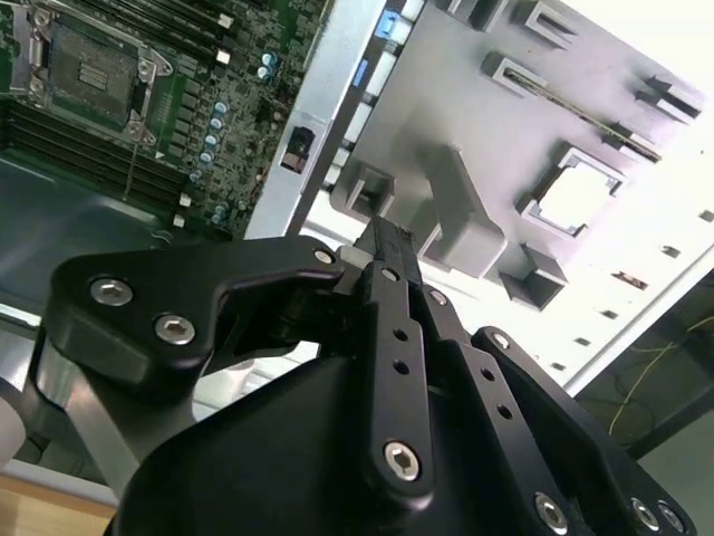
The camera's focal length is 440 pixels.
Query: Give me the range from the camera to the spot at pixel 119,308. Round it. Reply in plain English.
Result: Relative to the camera, the spot at pixel 119,308 sits at a depth of 0.07 m.
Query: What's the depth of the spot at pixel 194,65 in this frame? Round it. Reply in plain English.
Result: The spot at pixel 194,65 has a depth from the camera of 0.31 m.
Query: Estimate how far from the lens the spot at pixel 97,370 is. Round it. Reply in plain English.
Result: Judging by eye, the spot at pixel 97,370 is 0.07 m from the camera.
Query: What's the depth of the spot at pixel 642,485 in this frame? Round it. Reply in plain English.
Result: The depth of the spot at pixel 642,485 is 0.08 m.
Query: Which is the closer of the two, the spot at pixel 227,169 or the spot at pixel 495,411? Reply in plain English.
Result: Measured from the camera, the closer of the spot at pixel 227,169 and the spot at pixel 495,411 is the spot at pixel 495,411.
